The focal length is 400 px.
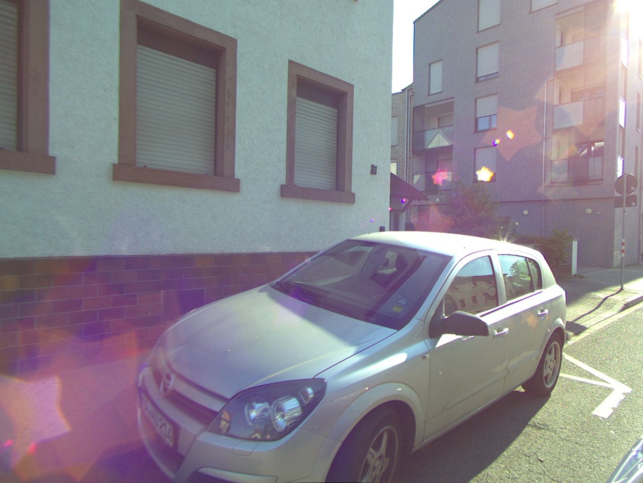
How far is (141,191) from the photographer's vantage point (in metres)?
4.35

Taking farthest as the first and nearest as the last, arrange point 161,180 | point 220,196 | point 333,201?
point 333,201
point 220,196
point 161,180

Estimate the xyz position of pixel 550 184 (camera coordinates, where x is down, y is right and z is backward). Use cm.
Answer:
(-287, 1194, -2036)

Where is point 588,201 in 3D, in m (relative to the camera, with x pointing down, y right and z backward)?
(-1.91, 13.20, -19.24)

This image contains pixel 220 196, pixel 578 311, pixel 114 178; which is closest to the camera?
pixel 114 178

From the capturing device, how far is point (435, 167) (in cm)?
2762

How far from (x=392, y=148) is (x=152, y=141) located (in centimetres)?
412

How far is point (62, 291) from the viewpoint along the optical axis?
3.82m

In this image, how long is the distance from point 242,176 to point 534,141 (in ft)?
67.2

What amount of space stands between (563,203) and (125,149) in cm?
2155

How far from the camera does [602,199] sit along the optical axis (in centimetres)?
1883

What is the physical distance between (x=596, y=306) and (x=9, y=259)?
405 inches

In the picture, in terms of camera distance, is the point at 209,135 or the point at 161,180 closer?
the point at 161,180

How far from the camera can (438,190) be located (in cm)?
2523

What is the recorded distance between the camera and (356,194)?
6466mm

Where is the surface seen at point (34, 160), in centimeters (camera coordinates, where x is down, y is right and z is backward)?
(-70, -258, -366)

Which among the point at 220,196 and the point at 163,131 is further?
the point at 220,196

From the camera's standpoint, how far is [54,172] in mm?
3836

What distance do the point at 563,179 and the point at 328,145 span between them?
60.3 feet

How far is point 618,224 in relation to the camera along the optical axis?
1837 centimetres

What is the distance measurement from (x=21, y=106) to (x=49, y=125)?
0.29 metres

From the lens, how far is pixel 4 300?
139 inches
